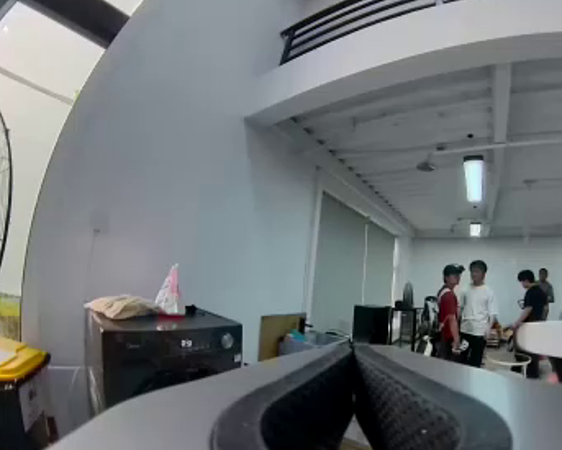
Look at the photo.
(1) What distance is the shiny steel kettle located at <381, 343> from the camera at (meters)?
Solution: no shiny steel kettle in this image
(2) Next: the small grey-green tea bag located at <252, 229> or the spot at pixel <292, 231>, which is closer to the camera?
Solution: no small grey-green tea bag visible
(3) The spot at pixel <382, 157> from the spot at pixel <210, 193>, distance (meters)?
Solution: approx. 2.01 meters
